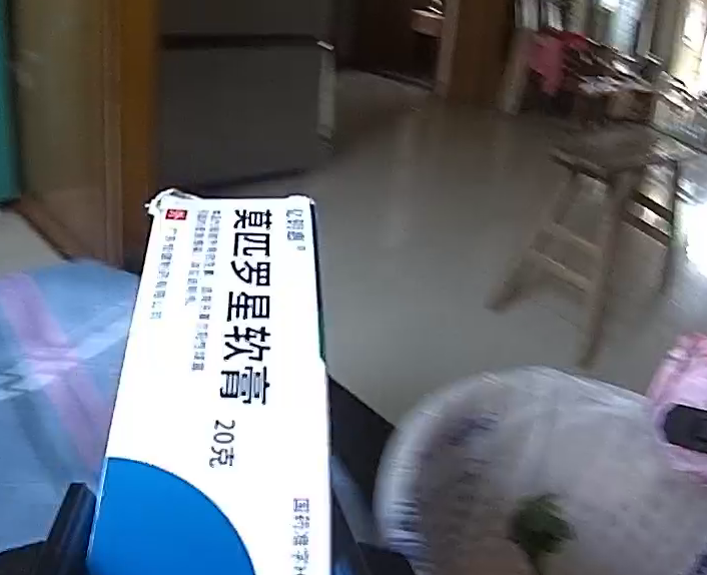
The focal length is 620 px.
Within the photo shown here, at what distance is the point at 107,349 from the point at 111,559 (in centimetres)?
25.8

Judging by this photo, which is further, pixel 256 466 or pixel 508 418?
pixel 508 418

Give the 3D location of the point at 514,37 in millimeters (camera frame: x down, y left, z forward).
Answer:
(-1723, -1196, 3975)

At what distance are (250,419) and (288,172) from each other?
2120mm

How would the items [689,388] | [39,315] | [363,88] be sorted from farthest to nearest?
[363,88]
[39,315]
[689,388]

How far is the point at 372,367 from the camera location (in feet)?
4.116

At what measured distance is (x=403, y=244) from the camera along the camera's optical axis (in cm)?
181.4

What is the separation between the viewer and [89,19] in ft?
3.556

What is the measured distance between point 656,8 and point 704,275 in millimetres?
4082

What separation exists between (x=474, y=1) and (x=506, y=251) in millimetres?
2757

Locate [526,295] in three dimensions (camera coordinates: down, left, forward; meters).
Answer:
(0.013, -0.486, 1.679)

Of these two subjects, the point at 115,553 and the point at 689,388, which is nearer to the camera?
the point at 115,553

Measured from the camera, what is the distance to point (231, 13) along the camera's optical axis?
170.3 cm

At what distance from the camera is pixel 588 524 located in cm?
44.1

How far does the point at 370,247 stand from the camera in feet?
5.793

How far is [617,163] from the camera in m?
1.249

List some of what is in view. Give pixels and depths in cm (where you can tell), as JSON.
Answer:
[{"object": "ointment box", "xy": [222, 475], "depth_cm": 10.1}, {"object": "bin bag", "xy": [673, 535]}]

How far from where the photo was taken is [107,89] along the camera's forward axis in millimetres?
1109
